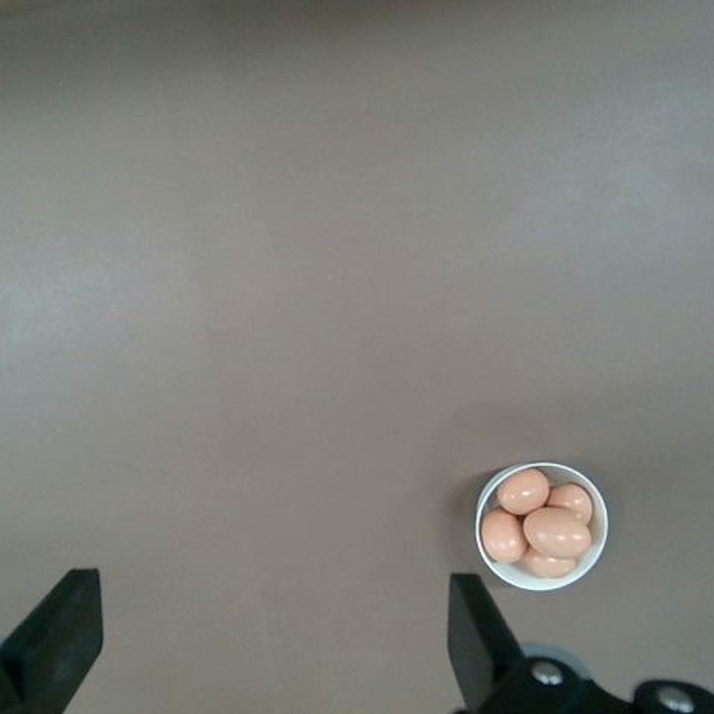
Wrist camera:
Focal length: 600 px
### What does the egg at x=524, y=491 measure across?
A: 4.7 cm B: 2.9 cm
A

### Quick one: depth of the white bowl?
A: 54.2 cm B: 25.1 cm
A

